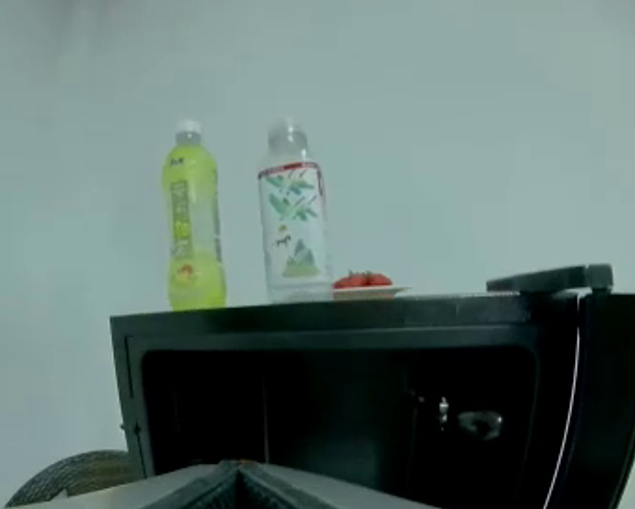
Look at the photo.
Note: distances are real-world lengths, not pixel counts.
Prompt: Checking: how far is the spot at (304, 168) from the spot at (21, 194)?
Response: 844 mm

Prompt: What's the distance to the spot at (49, 230) from the camera position?
Response: 606 mm

Prompt: Camera distance of the spot at (336, 330)?
Response: 187 mm

Prompt: From the camera's point of view, is the spot at (304, 168) or the spot at (21, 194) farther away?
Response: The spot at (21, 194)

Prompt: Please report the distance between the lens and the spot at (127, 261).
Response: 623 mm

Prompt: From the camera, how far is the spot at (425, 228)?
Response: 588 mm

